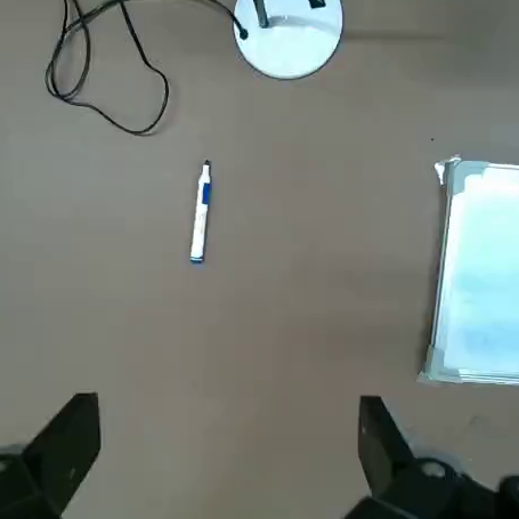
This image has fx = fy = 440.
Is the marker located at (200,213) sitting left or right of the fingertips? Left.
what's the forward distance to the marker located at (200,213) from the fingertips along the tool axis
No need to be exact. About 44 cm.
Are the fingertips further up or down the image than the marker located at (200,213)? Down.
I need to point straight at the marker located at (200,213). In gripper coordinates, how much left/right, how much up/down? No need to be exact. Left by 7 cm and up by 5 cm.
